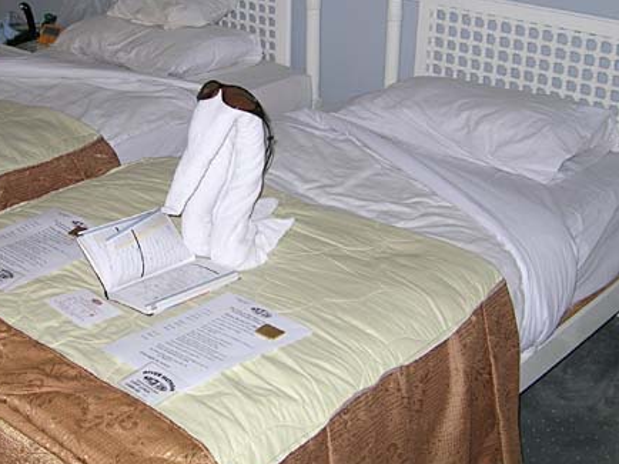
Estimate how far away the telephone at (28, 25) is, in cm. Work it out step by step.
Opposite edges: (26, 1), (19, 47)
True size across the line of sight ≈ 19.6 cm
Size in pixels = sqrt((26 - 19)^2 + (47 - 1)^2) = 47 px
Focal length ≈ 950 px
Distance = focal length * true size / size in pixels = 950 * 19.6 / 47 = 396.2 cm
